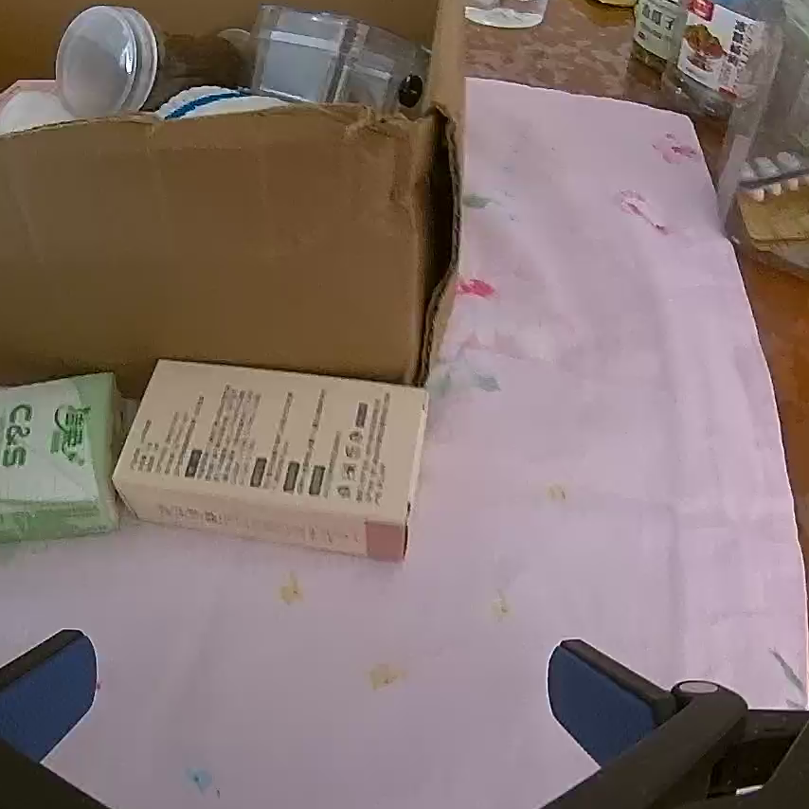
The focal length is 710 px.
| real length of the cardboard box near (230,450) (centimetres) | 7.8 |
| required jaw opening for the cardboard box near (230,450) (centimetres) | 4.5 |
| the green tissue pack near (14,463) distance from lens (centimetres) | 18.9 |
